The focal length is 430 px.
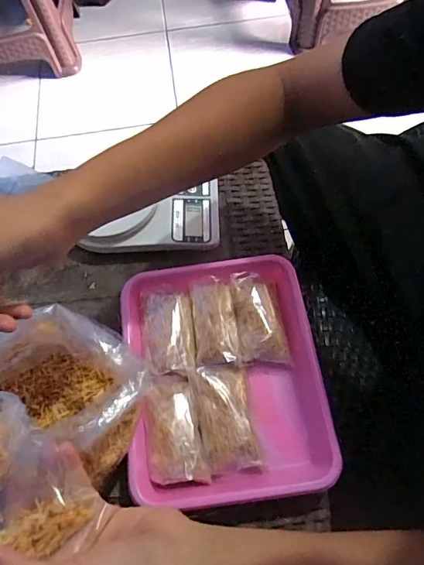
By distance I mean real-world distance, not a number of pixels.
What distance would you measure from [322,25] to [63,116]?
0.740 metres

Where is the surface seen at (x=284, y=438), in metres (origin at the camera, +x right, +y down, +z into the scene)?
(0.066, 0.142, 0.391)

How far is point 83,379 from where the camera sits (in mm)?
390

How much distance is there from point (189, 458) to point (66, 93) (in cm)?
116.2

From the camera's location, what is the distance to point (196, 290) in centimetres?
43.9

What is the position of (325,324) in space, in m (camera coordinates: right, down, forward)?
(0.153, 0.057, 0.579)

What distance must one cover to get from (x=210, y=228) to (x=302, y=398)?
208 mm

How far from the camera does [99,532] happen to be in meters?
0.292

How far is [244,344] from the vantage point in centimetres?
41.2

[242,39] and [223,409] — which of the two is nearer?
[223,409]

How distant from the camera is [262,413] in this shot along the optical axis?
0.403m

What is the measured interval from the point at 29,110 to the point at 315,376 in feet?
3.696

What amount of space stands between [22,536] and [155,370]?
0.545 ft

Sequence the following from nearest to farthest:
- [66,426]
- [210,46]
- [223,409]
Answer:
[66,426] → [223,409] → [210,46]

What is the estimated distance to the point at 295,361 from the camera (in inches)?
16.71

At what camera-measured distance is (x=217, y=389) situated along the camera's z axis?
15.40 inches

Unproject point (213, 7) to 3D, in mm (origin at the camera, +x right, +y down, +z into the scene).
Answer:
(4, -873, 1364)

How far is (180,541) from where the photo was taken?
0.264m

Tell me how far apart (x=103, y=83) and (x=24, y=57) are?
21.1 cm

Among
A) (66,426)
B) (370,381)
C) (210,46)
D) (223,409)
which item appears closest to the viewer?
(66,426)

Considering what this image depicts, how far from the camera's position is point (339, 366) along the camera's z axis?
0.557 m

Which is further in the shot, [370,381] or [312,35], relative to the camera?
[312,35]

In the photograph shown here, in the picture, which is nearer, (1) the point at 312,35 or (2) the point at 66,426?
(2) the point at 66,426
